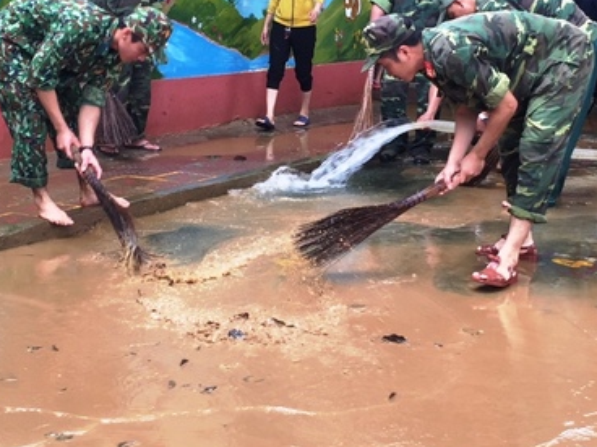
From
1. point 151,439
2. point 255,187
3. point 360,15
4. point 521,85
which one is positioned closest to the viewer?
point 151,439

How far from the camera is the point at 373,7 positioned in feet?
26.6

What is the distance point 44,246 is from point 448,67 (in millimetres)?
2447

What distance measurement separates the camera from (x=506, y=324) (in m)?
4.87

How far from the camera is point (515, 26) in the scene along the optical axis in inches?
205

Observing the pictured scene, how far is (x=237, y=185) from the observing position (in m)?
7.75

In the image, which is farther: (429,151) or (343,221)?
(429,151)

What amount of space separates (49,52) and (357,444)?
2884 millimetres

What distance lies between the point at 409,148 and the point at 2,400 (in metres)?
5.31

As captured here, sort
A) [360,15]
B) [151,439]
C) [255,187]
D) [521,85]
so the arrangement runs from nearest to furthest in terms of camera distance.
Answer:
[151,439] < [521,85] < [255,187] < [360,15]

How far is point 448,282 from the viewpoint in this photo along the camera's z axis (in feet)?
18.0

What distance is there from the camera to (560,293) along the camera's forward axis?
531 cm

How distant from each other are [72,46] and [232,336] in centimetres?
189

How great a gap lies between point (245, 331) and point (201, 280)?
30.6 inches

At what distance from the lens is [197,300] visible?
5.17 m

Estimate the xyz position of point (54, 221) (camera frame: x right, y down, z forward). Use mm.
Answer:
(-1269, -15, 6226)

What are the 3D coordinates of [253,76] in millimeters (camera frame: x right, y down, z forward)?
(-405, -1334, 10725)

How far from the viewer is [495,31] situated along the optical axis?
512 centimetres

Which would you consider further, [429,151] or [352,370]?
[429,151]

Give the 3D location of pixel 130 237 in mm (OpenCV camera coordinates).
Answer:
(-806, 65, 5741)

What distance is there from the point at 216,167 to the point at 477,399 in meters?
4.58

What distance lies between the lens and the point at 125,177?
7815mm

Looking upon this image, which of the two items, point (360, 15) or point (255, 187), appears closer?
point (255, 187)
